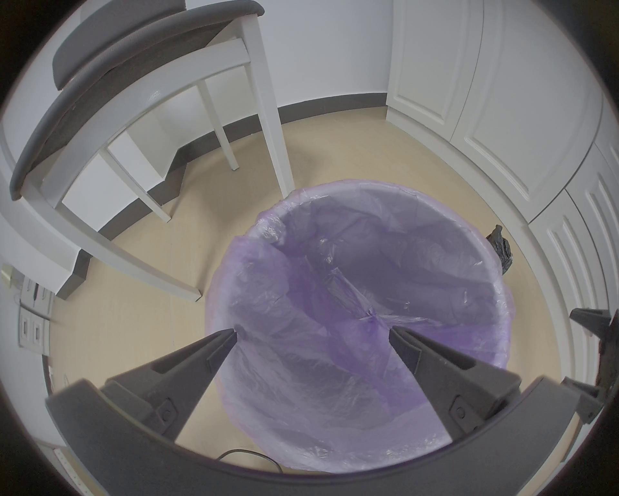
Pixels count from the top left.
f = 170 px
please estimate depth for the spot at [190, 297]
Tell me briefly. 333 millimeters.
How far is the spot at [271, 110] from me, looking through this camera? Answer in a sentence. Its depth is about 209 millimeters.
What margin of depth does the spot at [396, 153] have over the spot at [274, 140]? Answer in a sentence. The spot at [396, 153] is farther by 293 millimeters.
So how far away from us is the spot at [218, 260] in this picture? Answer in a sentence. That's 409 millimeters.
